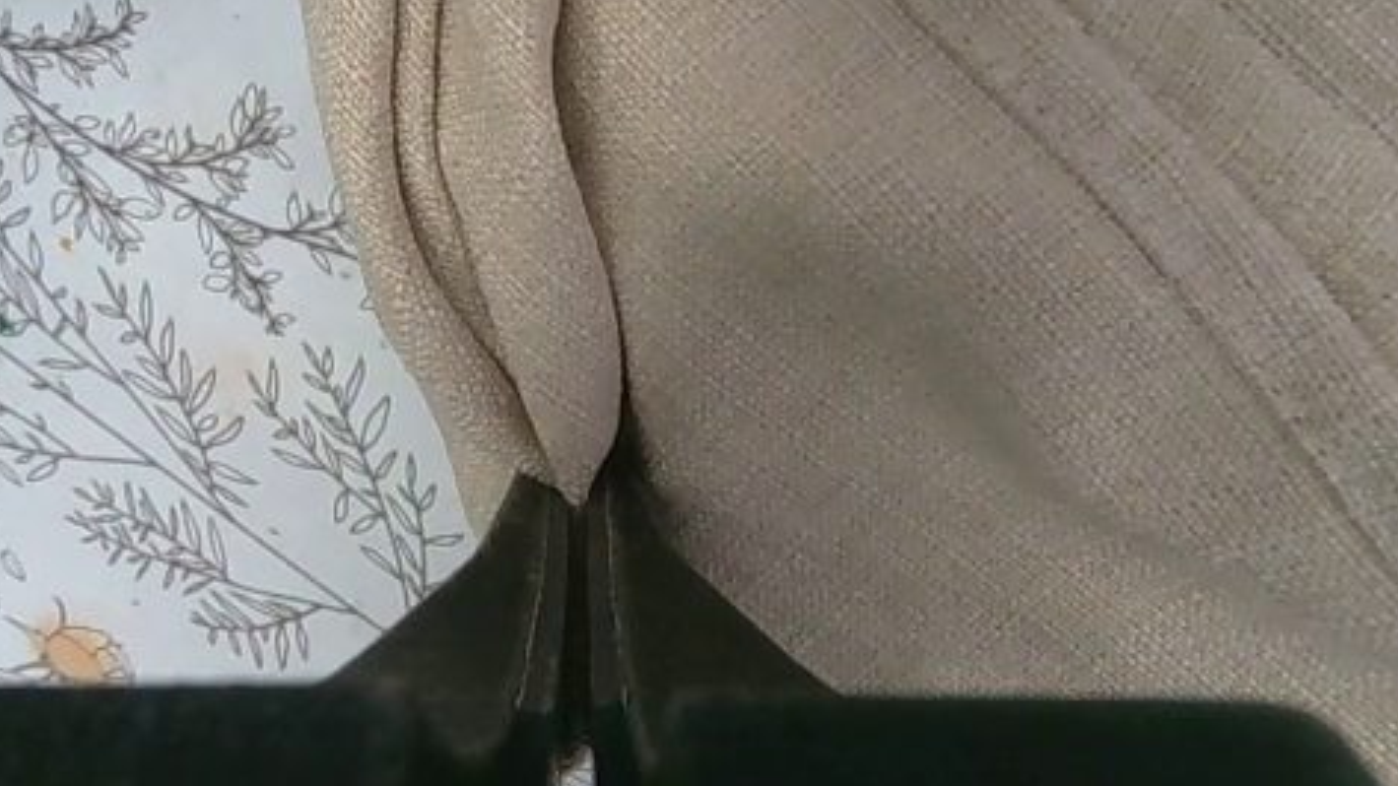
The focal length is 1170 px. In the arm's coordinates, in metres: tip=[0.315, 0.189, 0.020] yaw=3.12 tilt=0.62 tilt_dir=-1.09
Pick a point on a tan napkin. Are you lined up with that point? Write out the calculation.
Tan napkin: pixel (982, 205)
Where the gripper would land if it went straight down: (601, 463)
Gap right in the image ≈ 0.045 m
Gap up in the image ≈ 0.041 m
Image right, in the arm's axes = (cos(yaw), sin(yaw)) = (cos(3.12), sin(3.12)) = (-1.000, 0.022)
Image up, in the arm's axes = (-sin(yaw), cos(yaw)) = (-0.022, -1.000)
Move = gap right × image right + gap up × image up = 0.045 × (-1.000, 0.022) + 0.041 × (-0.022, -1.000) = (-0.046, -0.040) m
Target = tip + move = (0.315, 0.189) + (-0.046, -0.040) = (0.269, 0.149) m
Length of the move = √((-0.046)² + (-0.040)²) = 0.061 m
Lined up (within 0.02 m)? 0.061 ≥ 0.02, so no
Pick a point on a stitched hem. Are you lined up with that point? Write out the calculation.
Stitched hem: pixel (1301, 409)
Where the gripper would land if it went straight down: (601, 463)
Gap right in the image ≈ 0.075 m
Gap up in the image ≈ 0.025 m
Image right, in the arm's axes = (cos(yaw), sin(yaw)) = (cos(3.12), sin(3.12)) = (-1.000, 0.022)
Image up, in the arm's axes = (-sin(yaw), cos(yaw)) = (-0.022, -1.000)
Move = gap right × image right + gap up × image up = 0.075 × (-1.000, 0.022) + 0.025 × (-0.022, -1.000) = (-0.076, -0.023) m
Target = tip + move = (0.315, 0.189) + (-0.076, -0.023) = (0.239, 0.166) m
Length of the move = √((-0.076)² + (-0.023)²) = 0.079 m
Lined up (within 0.02 m)? 0.079 ≥ 0.02, so no
